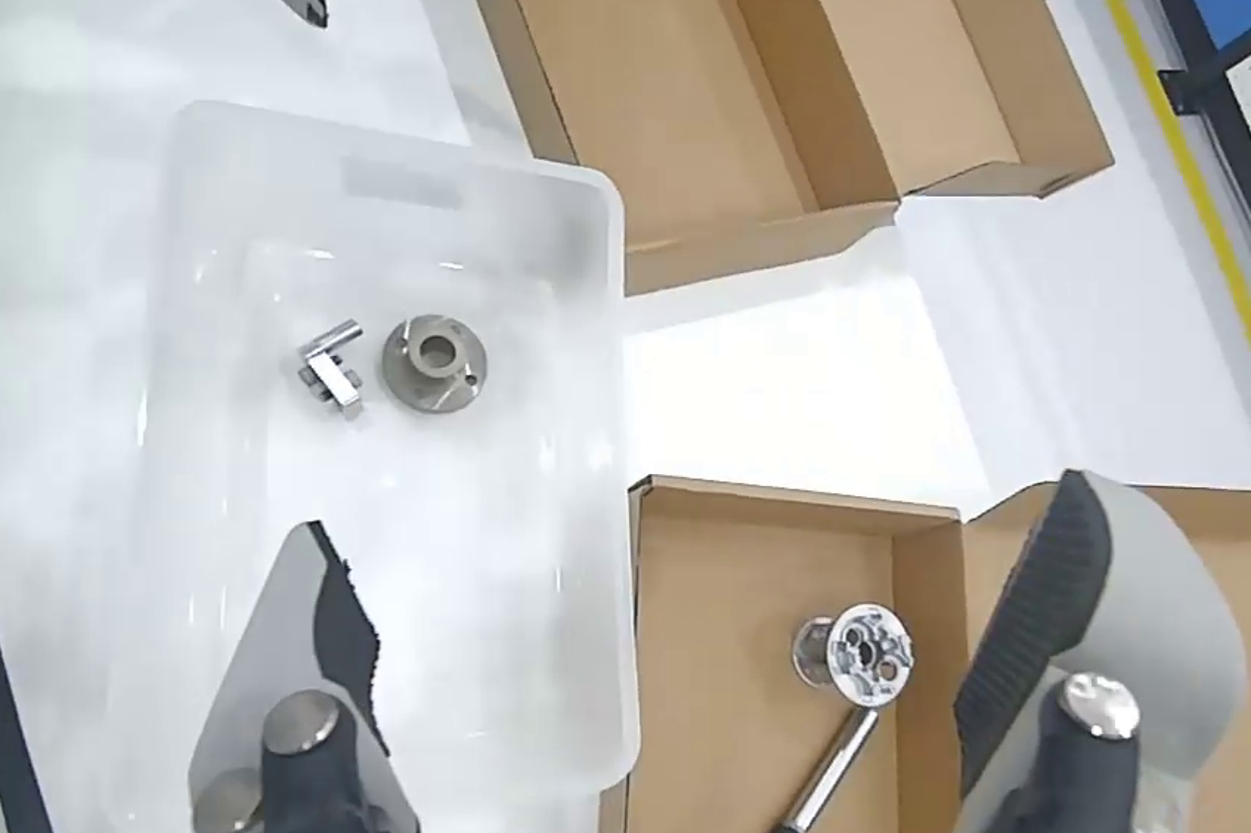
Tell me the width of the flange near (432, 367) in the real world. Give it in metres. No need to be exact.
0.06 metres
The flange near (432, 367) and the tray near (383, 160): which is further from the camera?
the flange
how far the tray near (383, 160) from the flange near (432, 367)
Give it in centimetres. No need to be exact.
11 centimetres
